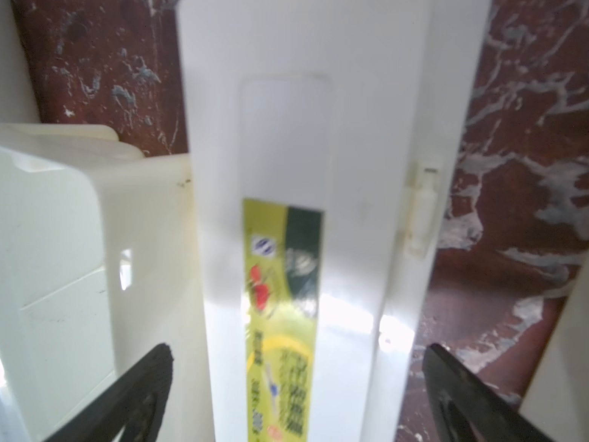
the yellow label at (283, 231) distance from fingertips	45 millimetres
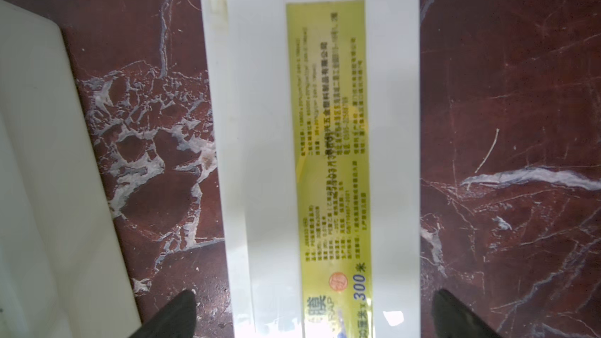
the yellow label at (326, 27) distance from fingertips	100 millimetres
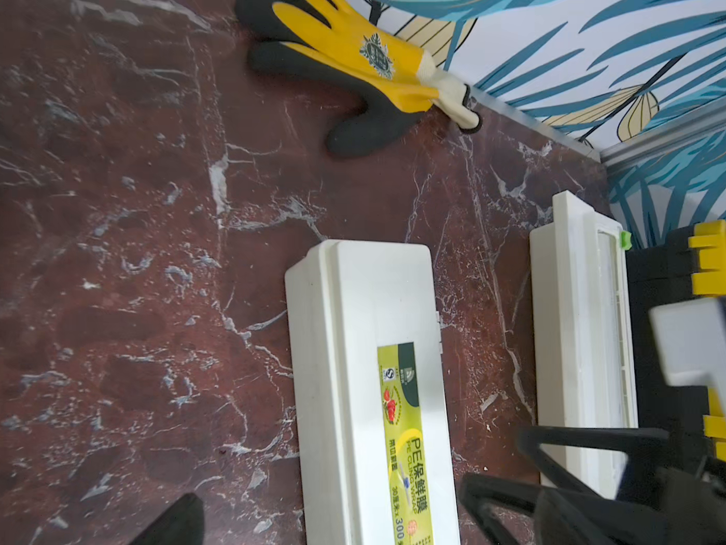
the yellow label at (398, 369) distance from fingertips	125 millimetres
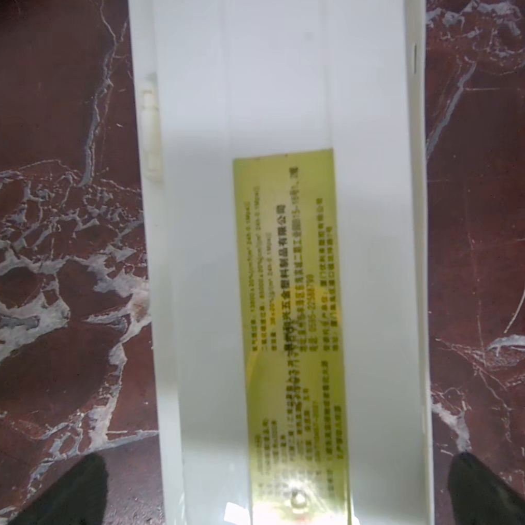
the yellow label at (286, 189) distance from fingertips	75 millimetres
